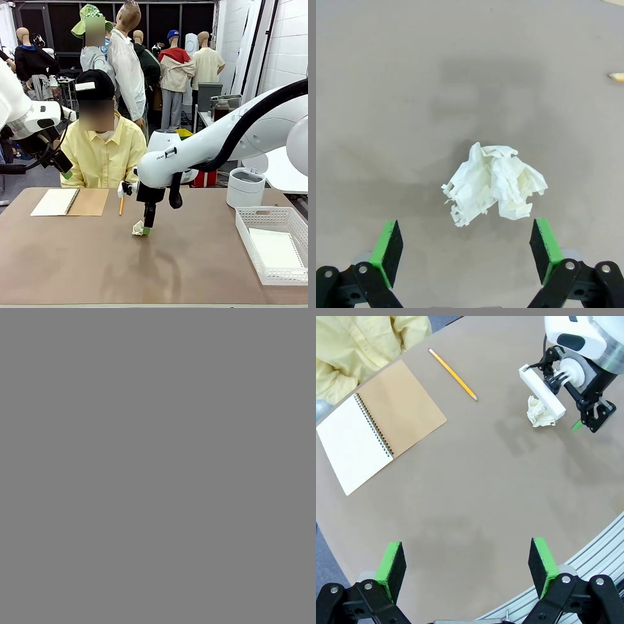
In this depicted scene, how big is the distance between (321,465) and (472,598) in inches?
18.28

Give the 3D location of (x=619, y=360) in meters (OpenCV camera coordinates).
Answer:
(0.174, -0.126, 0.209)

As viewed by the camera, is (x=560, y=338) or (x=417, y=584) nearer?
(x=560, y=338)

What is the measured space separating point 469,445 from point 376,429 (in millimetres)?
211

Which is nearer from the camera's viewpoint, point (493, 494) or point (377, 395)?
point (493, 494)

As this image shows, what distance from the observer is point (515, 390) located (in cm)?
47.2

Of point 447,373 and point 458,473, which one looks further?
point 447,373

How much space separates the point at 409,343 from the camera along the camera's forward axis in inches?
26.12

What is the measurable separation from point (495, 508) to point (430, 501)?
0.422 feet

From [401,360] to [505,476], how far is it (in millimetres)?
369

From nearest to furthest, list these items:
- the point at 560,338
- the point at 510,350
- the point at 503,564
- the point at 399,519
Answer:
the point at 560,338 → the point at 503,564 → the point at 399,519 → the point at 510,350

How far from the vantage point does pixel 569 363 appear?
24.6 centimetres

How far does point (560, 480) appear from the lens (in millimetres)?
440

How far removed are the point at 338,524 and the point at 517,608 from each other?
1.671ft

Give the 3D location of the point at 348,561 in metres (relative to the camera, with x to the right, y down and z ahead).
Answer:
(-0.274, 0.210, 0.453)

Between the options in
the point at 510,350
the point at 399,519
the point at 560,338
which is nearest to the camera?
the point at 560,338

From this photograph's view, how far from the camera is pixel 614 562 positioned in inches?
20.93

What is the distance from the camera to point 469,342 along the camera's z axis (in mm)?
497

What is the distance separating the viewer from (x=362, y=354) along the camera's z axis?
55.8 centimetres

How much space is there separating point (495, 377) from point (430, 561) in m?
0.41

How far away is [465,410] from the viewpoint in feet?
1.56

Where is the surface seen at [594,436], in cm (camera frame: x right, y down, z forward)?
(26.7, -7.2, 44.5)

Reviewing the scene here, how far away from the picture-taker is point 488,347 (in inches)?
19.35
